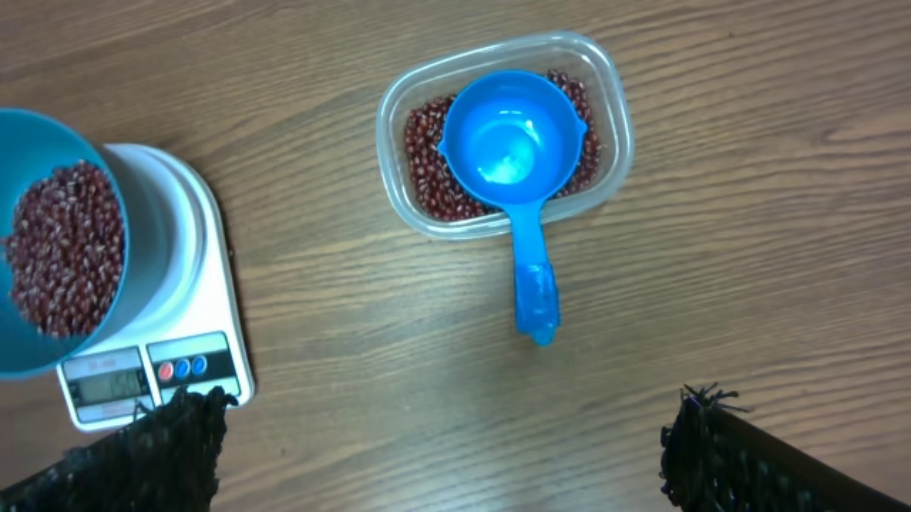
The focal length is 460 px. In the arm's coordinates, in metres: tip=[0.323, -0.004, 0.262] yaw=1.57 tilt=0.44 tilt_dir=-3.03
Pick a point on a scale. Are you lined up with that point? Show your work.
Scale: pixel (187, 243)
Spot straight below the gripper: (470, 301)
Error right in the image ≈ -0.212 m
Error up in the image ≈ 0.043 m
Image right, in the arm's axes = (cos(yaw), sin(yaw)) = (cos(1.57), sin(1.57)) = (0.001, 1.000)
Image up, in the arm's axes = (-sin(yaw), cos(yaw)) = (-1.000, 0.001)
Move = error right * image right + error up * image up = -0.212 * (0.001, 1.000) + 0.043 * (-1.000, 0.001) = (-0.043, -0.212) m
Target = tip + move = (0.323, -0.004) + (-0.043, -0.212) = (0.280, -0.216) m
Distance to move = sqrt((-0.043)^2 + (-0.212)^2) = 0.216 m
Lined up (within 0.02 m)? 0.216 >= 0.02, so no
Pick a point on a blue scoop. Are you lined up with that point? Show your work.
Blue scoop: pixel (514, 135)
Spot straight below the gripper: (470, 301)
Error right in the image ≈ 0.031 m
Error up in the image ≈ 0.122 m
Image right, in the arm's axes = (cos(yaw), sin(yaw)) = (cos(1.57), sin(1.57)) = (0.001, 1.000)
Image up, in the arm's axes = (-sin(yaw), cos(yaw)) = (-1.000, 0.001)
Move = error right * image right + error up * image up = 0.031 * (0.001, 1.000) + 0.122 * (-1.000, 0.001) = (-0.122, 0.031) m
Target = tip + move = (0.323, -0.004) + (-0.122, 0.031) = (0.201, 0.027) m
Distance to move = sqrt((-0.122)^2 + 0.031^2) = 0.126 m
Lined up (within 0.02 m)? 0.126 >= 0.02, so no
